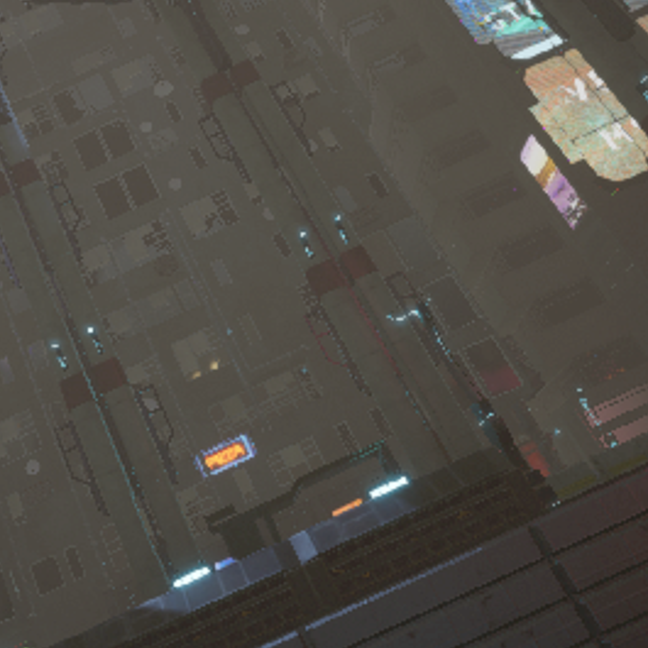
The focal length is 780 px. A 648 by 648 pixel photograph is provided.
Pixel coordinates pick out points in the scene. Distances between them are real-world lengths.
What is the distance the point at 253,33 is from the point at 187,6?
752cm

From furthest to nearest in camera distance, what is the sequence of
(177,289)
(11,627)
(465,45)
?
(465,45), (177,289), (11,627)

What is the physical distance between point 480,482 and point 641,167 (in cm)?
2003

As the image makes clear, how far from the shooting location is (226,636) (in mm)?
19217

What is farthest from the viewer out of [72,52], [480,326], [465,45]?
[72,52]

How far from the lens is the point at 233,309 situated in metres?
33.9

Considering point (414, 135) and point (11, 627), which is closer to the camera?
point (11, 627)

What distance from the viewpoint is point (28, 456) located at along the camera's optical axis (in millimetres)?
31074

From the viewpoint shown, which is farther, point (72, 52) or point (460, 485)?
point (72, 52)

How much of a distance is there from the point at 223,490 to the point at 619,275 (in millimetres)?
18693

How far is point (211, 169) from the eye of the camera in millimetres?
36495

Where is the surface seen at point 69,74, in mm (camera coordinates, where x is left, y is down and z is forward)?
(13717, -13350, 40229)

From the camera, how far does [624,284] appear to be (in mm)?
35660

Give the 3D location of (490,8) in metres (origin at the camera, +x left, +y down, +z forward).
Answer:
(-7.16, -14.49, 38.67)

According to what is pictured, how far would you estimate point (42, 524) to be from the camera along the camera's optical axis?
30.1m

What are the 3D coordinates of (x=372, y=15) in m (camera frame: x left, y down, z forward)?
(-2.14, -16.26, 43.12)

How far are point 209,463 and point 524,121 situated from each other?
66.1 feet

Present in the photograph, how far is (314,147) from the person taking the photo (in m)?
35.2

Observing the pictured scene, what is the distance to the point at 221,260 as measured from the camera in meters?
34.9

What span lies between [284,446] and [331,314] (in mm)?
7532

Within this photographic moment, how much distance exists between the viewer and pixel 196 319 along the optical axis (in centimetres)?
3368

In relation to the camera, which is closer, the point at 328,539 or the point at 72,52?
the point at 328,539

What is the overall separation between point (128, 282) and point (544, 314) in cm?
1837
